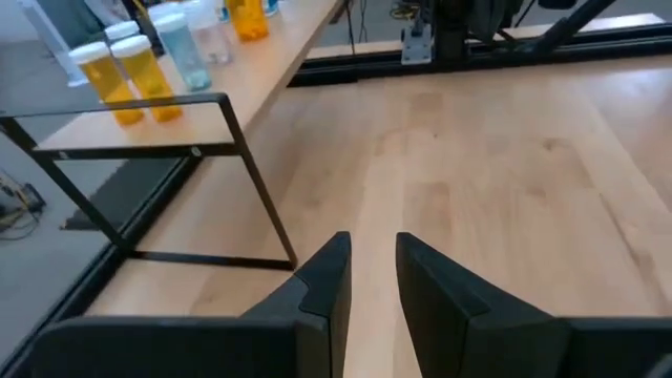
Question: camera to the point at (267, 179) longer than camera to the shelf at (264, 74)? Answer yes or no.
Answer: Yes

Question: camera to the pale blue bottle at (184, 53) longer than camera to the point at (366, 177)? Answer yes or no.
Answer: No

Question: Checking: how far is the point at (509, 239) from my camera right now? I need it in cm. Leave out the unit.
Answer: 30.8

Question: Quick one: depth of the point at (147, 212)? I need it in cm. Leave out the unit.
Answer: 40.5

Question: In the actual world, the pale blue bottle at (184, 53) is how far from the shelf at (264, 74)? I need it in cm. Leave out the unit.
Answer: 6.9

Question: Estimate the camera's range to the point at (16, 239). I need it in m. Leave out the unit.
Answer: 1.834

